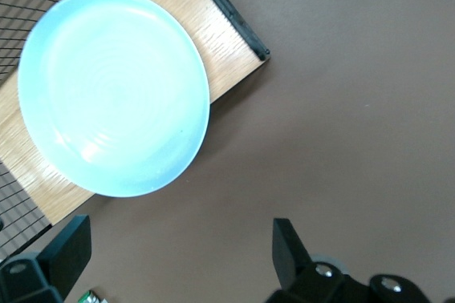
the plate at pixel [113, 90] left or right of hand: left
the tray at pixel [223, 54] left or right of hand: right
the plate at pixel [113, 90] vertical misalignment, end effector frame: 6.4 centimetres up
